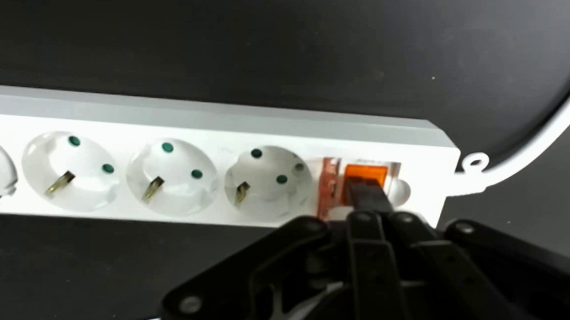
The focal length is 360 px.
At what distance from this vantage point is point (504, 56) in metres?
0.180

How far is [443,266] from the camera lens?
0.092 meters

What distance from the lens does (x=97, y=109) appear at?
0.166m

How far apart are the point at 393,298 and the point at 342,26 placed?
0.132 meters

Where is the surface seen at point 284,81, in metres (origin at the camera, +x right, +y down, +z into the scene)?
(0.000, -0.040, 0.183)

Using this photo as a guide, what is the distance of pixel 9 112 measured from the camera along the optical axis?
15.6 centimetres

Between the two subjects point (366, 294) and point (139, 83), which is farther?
point (139, 83)

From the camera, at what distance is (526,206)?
22.1cm

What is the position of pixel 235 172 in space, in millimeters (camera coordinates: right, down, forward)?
(-23, 6, 172)

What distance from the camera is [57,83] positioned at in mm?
182

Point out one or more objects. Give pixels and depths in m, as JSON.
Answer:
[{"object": "power strip", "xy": [197, 131], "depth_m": 0.156}, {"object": "orange switch", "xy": [366, 172], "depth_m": 0.165}]

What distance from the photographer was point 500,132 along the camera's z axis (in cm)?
19.8

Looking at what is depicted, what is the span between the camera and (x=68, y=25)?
170 millimetres

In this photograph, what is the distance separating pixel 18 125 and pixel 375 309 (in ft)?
0.522

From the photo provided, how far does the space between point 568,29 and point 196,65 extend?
183 mm

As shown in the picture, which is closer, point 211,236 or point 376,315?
point 376,315

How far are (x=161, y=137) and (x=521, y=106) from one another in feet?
0.601
